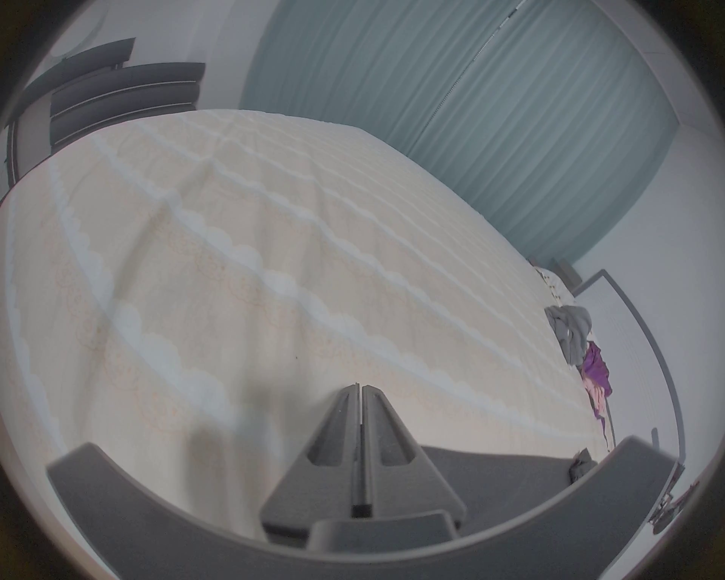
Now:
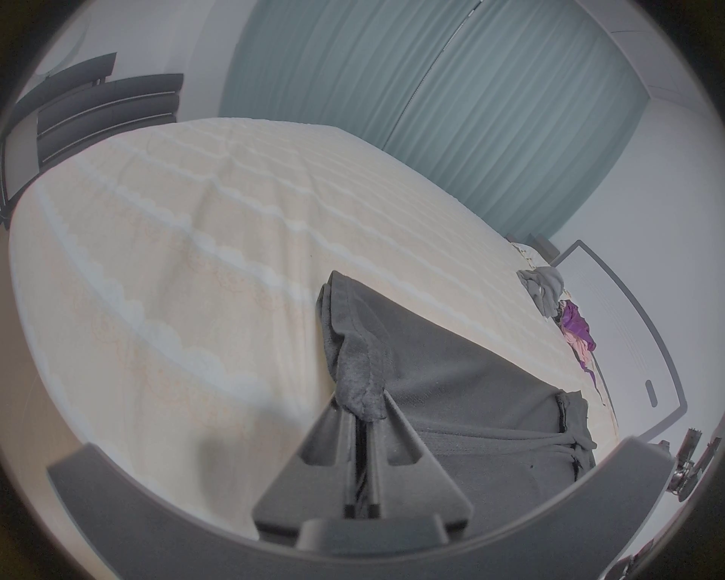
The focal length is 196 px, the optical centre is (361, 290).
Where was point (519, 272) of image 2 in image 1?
[547, 309]
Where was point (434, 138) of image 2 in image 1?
[462, 149]
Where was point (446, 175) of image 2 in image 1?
[472, 188]
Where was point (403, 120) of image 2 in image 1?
[431, 127]
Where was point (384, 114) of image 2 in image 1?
[411, 119]
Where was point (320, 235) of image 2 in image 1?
[317, 301]
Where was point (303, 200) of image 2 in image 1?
[300, 231]
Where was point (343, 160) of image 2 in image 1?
[364, 167]
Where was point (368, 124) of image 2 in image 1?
[393, 128]
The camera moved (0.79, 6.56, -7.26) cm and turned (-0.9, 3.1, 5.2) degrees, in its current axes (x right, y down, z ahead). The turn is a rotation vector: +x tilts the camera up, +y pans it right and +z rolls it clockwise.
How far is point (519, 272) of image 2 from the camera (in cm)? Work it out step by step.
Match in image 1: (547, 309)
Lens distortion: too large to triangulate
Depth ≈ 60.5 cm
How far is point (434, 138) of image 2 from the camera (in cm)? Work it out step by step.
Match in image 1: (462, 149)
Lens distortion: too large to triangulate
Depth ≈ 116.8 cm
